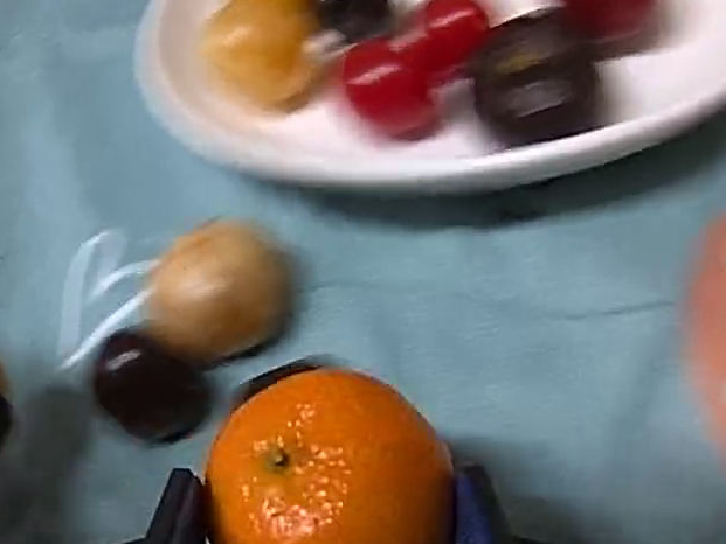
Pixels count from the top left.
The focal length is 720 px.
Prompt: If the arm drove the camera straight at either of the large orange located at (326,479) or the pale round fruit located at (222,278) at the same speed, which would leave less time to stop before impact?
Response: The large orange

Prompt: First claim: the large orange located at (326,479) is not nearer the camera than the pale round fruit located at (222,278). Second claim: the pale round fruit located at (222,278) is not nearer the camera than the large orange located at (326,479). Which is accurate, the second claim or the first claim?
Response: The second claim

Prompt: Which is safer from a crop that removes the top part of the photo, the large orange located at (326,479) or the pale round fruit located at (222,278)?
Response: The large orange

